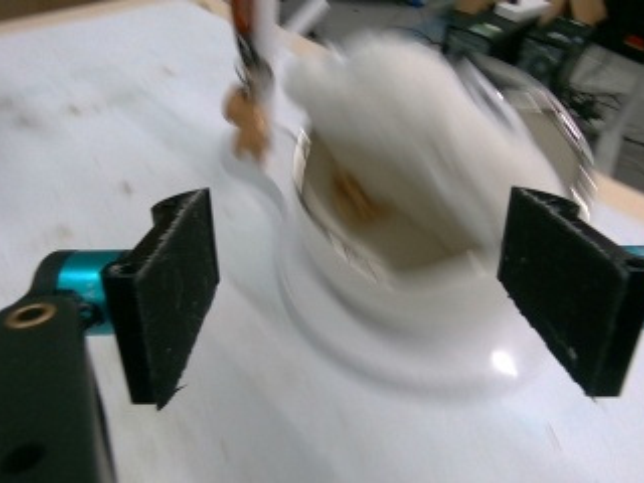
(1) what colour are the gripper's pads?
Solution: black
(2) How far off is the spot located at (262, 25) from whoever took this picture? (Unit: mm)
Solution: 259 millimeters
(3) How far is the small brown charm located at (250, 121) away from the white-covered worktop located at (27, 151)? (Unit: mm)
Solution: 174 millimeters
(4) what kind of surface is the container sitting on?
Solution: a white tabletop with some marks
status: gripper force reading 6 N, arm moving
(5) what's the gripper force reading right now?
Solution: 6 N
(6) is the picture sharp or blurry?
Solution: it's pretty blurry, with motion blur over much of the scene.
